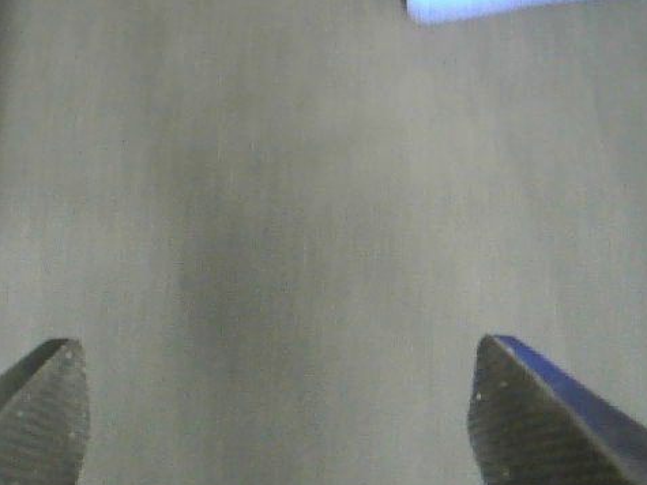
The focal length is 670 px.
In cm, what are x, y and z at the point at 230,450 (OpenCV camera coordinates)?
(-5.5, 12.3, 40.6)

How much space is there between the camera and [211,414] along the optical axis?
0.406 meters

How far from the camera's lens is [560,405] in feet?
0.313

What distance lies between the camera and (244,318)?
0.413 metres

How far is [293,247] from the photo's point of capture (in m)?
0.420

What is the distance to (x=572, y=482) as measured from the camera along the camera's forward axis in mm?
91

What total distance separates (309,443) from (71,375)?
0.322 metres

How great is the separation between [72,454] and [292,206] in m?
0.317

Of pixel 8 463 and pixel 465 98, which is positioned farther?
pixel 465 98

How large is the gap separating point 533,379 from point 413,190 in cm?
33.7

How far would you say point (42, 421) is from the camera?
9.8 centimetres

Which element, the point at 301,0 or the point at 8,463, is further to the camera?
the point at 301,0

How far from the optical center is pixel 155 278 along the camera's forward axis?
406 millimetres

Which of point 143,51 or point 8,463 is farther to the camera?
point 143,51

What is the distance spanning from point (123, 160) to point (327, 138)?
0.424ft

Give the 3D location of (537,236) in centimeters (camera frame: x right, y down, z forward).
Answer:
(13.7, -0.4, 44.5)

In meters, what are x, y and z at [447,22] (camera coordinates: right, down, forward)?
(0.081, -0.145, 0.444)

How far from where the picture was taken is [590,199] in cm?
45.2

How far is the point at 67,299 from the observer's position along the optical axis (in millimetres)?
397

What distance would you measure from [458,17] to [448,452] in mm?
278

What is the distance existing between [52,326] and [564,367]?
31.7 cm
